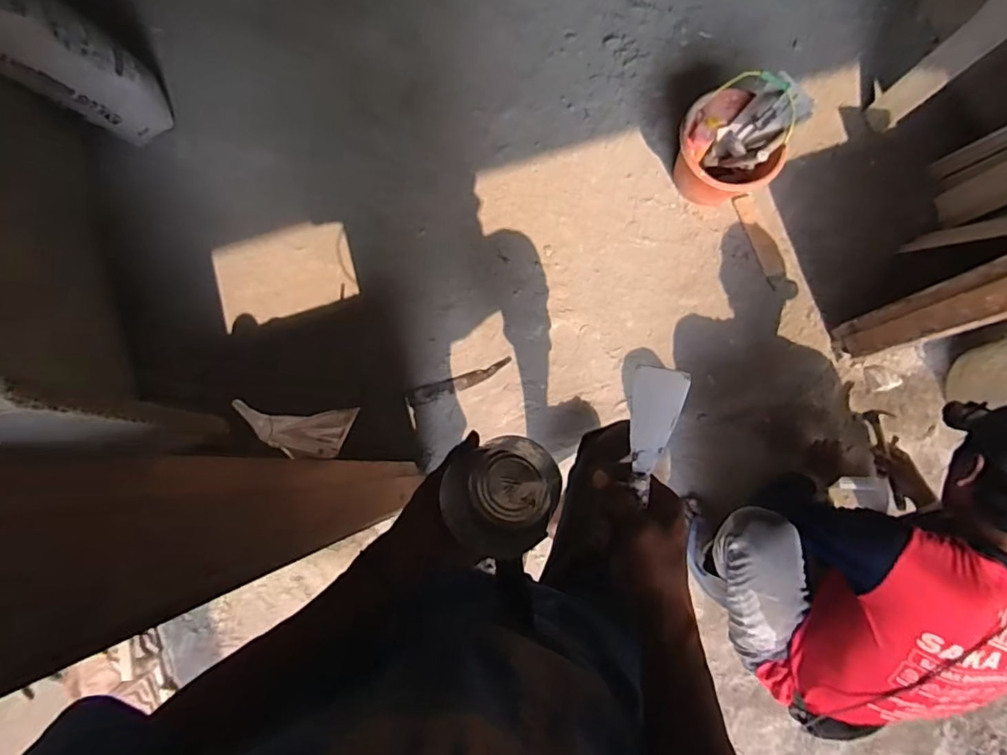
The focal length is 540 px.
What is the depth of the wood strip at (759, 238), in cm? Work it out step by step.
Edge pixels: (742, 197), (779, 279)
Real size ≈ 26.3 cm
Size in the image = sqrt((779 - 742)^2 + (279 - 197)^2) = 90 px
Depth = focal length * real size / size in the image = 540 * 26.3 / 90 = 157.8 cm
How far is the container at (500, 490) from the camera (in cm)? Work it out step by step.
Edge pixels: (502, 435), (502, 560)
Real size ≈ 12.2 cm
Size in the image = 560 - 435 = 125 px
Depth = focal length * real size / size in the image = 540 * 12.2 / 125 = 52.7 cm
